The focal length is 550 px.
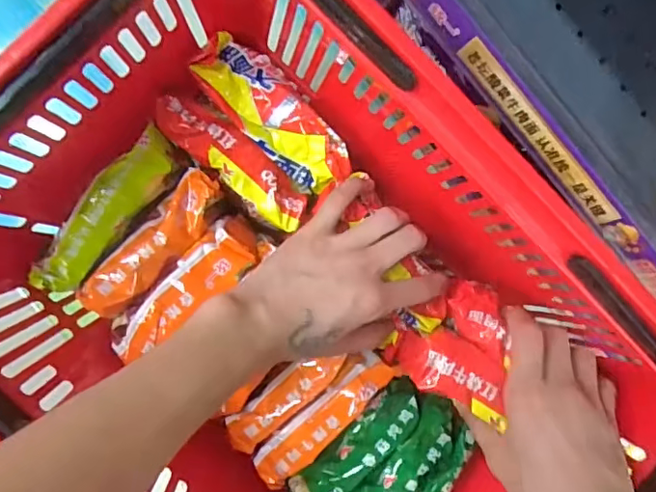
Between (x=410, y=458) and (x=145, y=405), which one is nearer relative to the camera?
(x=145, y=405)

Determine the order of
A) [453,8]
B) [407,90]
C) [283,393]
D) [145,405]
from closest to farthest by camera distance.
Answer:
[145,405] < [407,90] < [453,8] < [283,393]

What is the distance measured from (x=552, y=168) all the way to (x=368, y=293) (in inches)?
7.01

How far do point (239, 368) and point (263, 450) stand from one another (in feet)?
0.465

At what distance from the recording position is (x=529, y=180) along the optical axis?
334mm

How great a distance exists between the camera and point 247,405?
430 mm

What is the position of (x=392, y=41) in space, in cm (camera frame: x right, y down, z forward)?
(3.7, -11.8, 31.5)

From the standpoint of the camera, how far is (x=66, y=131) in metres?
0.363

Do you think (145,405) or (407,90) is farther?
(407,90)

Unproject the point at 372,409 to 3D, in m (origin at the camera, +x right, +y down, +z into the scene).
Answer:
(0.036, 0.133, 0.447)

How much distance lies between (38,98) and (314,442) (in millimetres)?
311

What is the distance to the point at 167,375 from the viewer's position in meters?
0.292

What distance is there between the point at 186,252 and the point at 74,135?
114mm

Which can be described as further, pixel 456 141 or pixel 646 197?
pixel 646 197

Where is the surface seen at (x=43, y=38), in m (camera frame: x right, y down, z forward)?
(-0.150, -0.110, 0.290)

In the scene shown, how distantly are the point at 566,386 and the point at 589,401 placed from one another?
0.019 m

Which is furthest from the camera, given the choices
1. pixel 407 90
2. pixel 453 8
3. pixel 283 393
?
pixel 283 393

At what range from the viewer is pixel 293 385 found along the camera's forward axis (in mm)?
435

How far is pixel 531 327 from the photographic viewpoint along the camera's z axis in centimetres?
38.8

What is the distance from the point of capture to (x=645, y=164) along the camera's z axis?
0.402m

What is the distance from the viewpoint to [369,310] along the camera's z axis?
370mm

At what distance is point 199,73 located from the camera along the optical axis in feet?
1.310

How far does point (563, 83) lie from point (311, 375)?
29.1 cm
